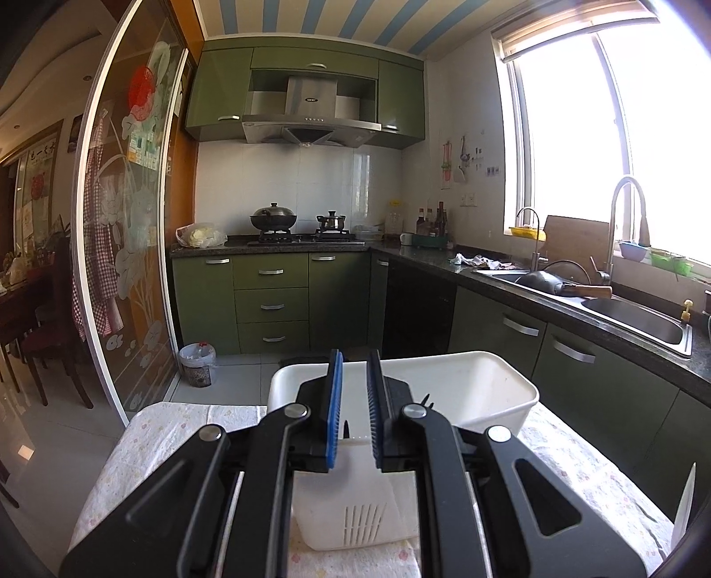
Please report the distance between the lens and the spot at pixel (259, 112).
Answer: Maybe 175.6 cm.
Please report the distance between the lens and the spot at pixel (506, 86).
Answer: Maybe 110.1 cm.
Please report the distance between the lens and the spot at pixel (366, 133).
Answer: Maybe 168.9 cm.
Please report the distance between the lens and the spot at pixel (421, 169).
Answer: Maybe 197.9 cm.
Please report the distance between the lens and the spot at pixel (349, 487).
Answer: Maybe 11.2 cm.
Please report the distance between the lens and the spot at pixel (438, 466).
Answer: Maybe 5.6 cm.
